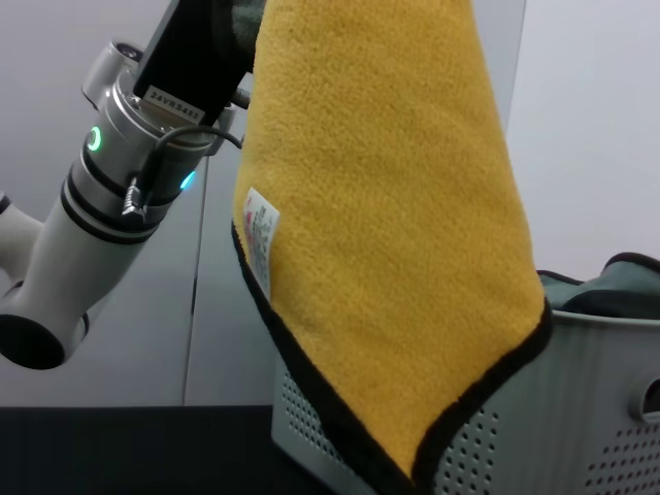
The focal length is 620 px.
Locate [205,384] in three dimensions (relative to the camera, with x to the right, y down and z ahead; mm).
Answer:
(-156, 160, 744)

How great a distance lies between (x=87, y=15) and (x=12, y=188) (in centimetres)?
19.7

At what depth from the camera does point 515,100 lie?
0.847 metres

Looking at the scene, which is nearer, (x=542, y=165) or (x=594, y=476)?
(x=594, y=476)

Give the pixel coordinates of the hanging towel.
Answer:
(382, 226)

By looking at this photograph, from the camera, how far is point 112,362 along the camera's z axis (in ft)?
2.315

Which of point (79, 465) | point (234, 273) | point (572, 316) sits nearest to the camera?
point (572, 316)

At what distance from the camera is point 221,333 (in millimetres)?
745

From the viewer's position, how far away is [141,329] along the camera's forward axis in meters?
0.713

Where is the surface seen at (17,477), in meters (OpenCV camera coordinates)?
(-0.260, 0.186, 0.511)

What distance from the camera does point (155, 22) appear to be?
2.260ft

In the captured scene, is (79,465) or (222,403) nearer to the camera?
(79,465)

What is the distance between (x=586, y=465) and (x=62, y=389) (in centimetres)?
54.3

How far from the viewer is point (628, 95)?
66.2cm

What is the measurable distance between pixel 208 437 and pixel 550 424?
14.59 inches

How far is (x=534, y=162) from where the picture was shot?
79.4 cm

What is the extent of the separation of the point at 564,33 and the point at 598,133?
0.504 feet

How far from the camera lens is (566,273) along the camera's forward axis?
2.364 feet
